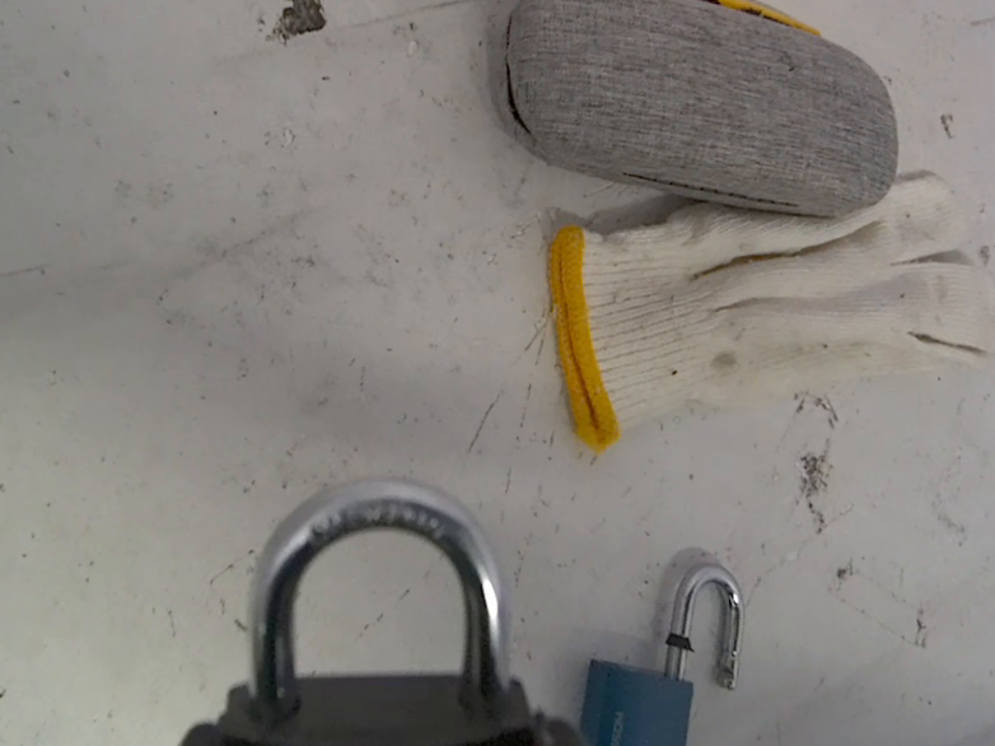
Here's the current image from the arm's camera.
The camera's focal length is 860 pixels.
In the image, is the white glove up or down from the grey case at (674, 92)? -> down
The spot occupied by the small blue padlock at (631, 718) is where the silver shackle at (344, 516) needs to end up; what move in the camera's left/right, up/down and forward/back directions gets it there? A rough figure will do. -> right by 8 centimetres, down by 10 centimetres, forward by 18 centimetres
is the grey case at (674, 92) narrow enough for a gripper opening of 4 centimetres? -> no
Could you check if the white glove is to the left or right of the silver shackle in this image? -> right
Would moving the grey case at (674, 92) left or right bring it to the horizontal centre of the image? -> left
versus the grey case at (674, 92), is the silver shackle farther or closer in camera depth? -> closer
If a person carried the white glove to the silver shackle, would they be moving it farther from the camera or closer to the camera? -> closer
